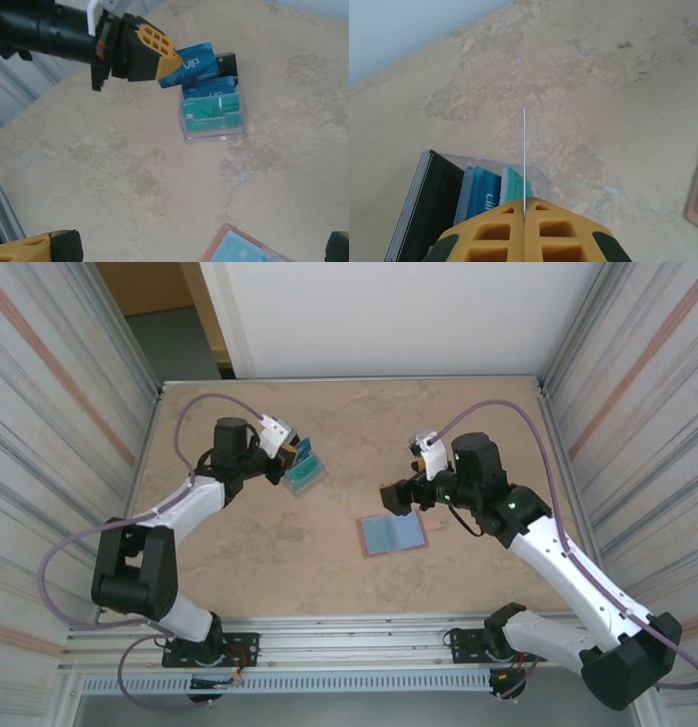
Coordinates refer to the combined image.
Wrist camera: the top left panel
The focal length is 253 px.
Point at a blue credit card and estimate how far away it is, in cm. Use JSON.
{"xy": [197, 61], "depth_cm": 32.6}
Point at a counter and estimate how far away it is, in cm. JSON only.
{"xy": [125, 185], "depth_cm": 42.5}
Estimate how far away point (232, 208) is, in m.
0.360
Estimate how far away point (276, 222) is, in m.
0.336
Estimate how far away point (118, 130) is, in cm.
49.7
